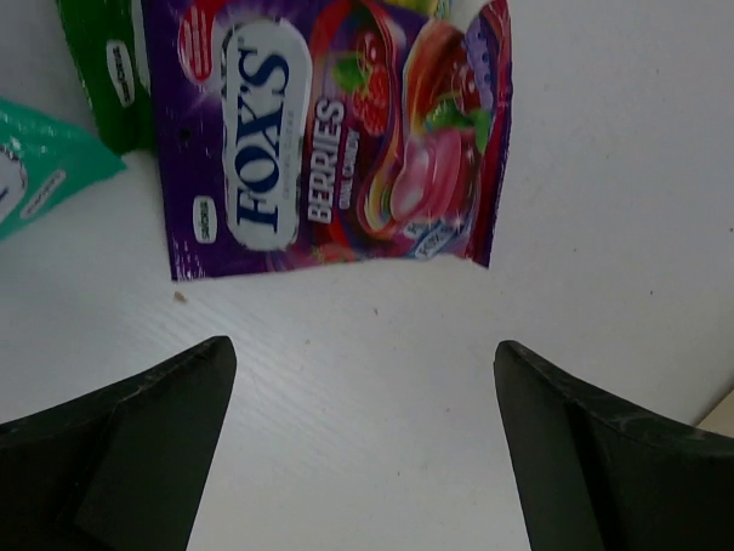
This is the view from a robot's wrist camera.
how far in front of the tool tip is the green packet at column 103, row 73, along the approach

~9.4 cm

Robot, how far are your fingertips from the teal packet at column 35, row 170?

~13.3 cm

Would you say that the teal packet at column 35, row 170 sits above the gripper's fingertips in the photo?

yes

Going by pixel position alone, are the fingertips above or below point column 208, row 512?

above

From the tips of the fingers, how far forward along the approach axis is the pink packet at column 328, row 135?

~8.7 cm

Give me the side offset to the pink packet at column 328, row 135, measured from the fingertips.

1.5 cm to the left

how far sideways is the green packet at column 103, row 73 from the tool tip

9.9 cm to the left

